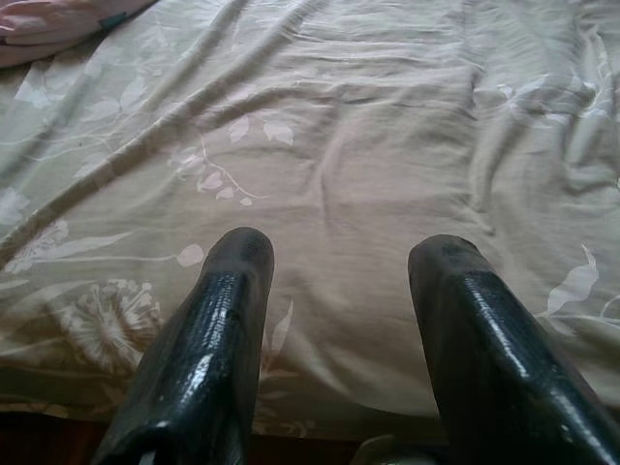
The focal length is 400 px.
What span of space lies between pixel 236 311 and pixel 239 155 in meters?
0.34

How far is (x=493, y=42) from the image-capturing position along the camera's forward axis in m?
0.45

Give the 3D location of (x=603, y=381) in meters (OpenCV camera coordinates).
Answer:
(0.212, 0.108, 0.279)

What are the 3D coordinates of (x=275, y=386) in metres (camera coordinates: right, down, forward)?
(-0.029, 0.125, 0.315)

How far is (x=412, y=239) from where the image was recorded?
0.33m

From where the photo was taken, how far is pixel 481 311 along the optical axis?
65mm

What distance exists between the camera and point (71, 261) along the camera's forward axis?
336mm

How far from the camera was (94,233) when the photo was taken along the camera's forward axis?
0.35 m

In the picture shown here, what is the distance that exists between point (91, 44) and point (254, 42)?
0.20 meters

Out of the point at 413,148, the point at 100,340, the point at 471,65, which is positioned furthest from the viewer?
the point at 471,65

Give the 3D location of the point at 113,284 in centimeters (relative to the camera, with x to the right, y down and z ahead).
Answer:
(-16.6, 4.4, 32.7)

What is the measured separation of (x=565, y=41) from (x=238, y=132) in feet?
1.28

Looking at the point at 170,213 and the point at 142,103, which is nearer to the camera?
the point at 170,213

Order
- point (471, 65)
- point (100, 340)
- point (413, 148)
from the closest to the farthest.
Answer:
point (100, 340) → point (413, 148) → point (471, 65)

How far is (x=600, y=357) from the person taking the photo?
0.28 m

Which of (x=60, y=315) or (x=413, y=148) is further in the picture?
(x=413, y=148)

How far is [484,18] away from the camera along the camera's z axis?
18.79 inches

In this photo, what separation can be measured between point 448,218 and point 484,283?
281mm

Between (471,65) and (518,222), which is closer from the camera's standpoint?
(518,222)

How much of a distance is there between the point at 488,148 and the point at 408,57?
0.15m

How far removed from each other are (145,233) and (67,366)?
5.09 inches

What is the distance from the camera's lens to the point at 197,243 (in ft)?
1.11

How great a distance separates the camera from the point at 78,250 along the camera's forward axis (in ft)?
1.12
